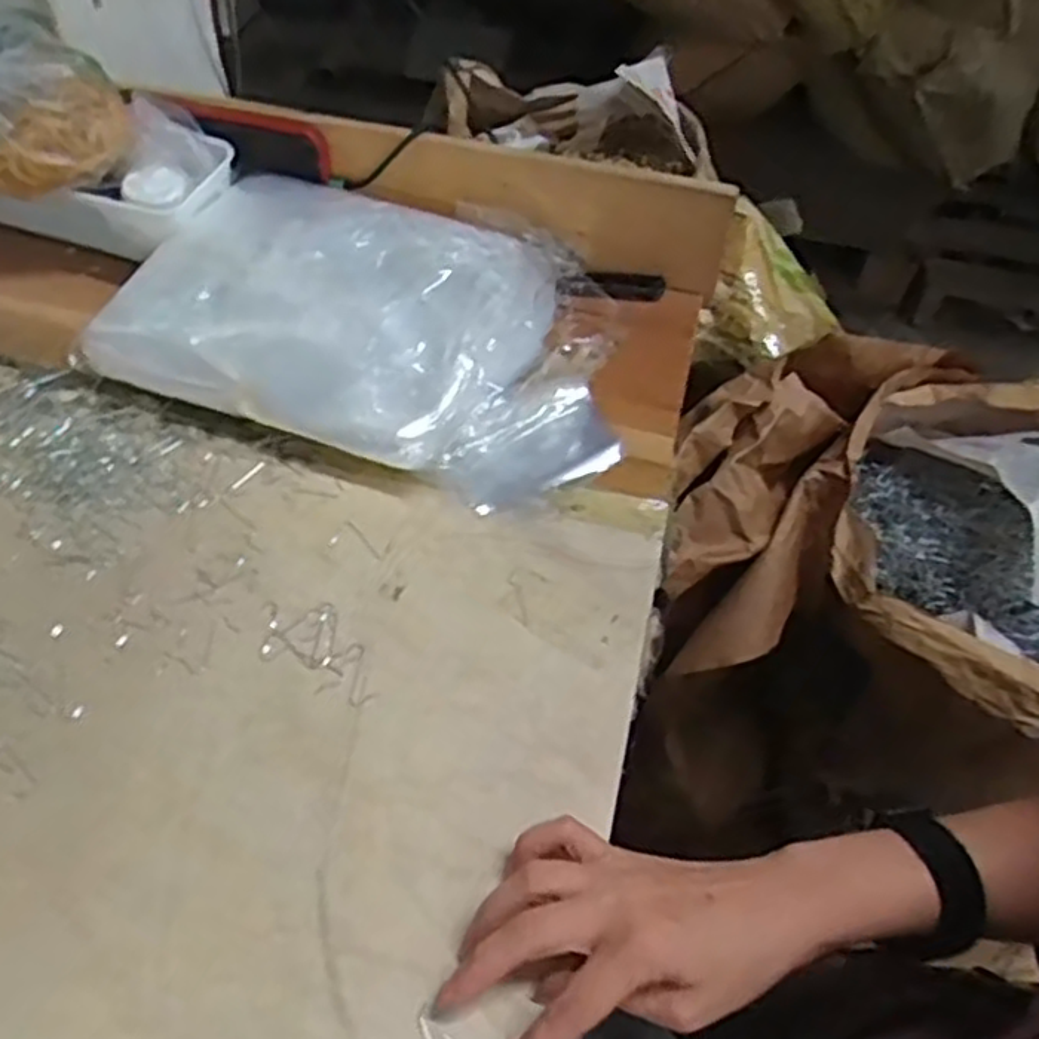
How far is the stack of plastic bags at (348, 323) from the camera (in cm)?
61.5
